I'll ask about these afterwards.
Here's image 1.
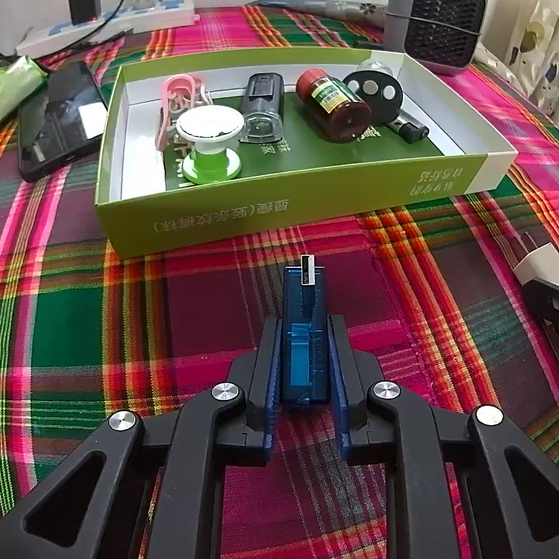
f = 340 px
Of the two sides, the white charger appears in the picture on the right.
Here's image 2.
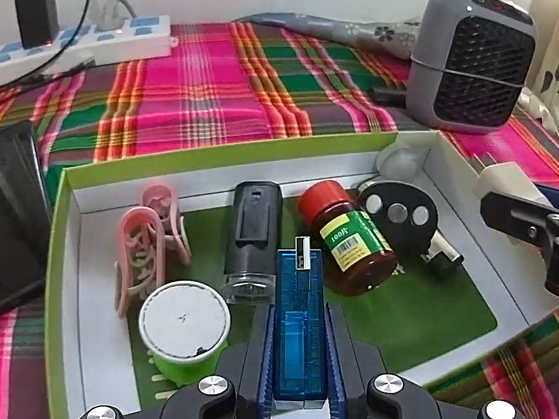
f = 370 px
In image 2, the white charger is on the right.
